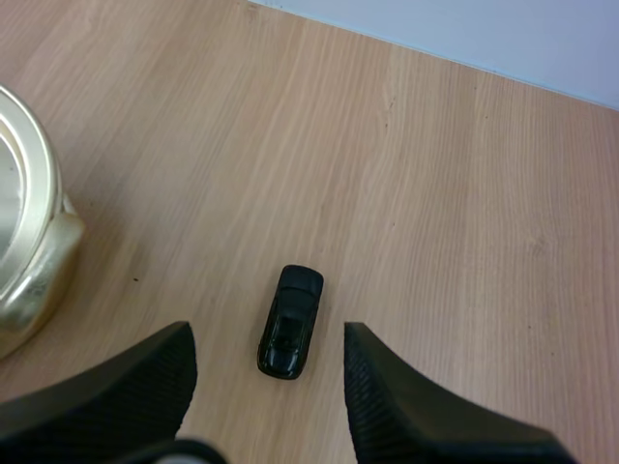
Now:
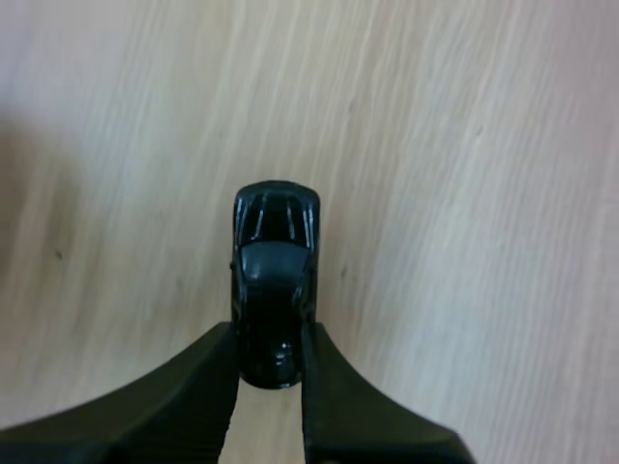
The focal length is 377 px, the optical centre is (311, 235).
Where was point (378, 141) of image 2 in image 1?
[337, 225]
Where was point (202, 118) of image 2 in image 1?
[236, 206]
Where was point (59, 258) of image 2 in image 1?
[136, 281]
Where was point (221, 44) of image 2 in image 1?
[250, 169]
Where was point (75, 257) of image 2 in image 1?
[146, 281]
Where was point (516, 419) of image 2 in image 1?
hidden
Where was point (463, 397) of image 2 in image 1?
hidden
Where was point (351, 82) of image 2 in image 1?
[322, 194]
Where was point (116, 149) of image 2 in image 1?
[182, 219]
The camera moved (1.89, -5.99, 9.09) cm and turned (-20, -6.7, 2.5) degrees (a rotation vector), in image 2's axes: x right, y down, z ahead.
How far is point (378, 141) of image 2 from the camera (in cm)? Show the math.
Same point in image 1: (337, 225)
Lens distortion: small
Corrected for the turn = (337, 225) rotated by (20, 6.7, -2.5) degrees = (382, 83)
Parallax in y = 83 - 141 = -58 px
Pixels from centre = 83 - 235 = -152 px
Depth = (focal length * move down - pixels from centre * move ahead) / parallax = (377 * (-5.99) - (-152) * 9.09) / (-58) = (-2258.23 - (-1381.68)) / (-58) = -876.55 / (-58) = 15.1 cm
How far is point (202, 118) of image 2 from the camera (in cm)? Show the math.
Same point in image 1: (236, 206)
Lens distortion: small
Corrected for the turn = (236, 206) rotated by (20, 6.7, -2.5) degrees = (272, 68)
Parallax in x = 272 - 202 = 70 px
Pixels from centre = 272 - 311 = -39 px
Depth = (focal length * move right - pixels from centre * move ahead) / parallax = (377 * 1.89 - (-39) * 9.09) / 70 = (712.53 - (-354.51)) / 70 = 1067.04 / 70 = 15.2 cm
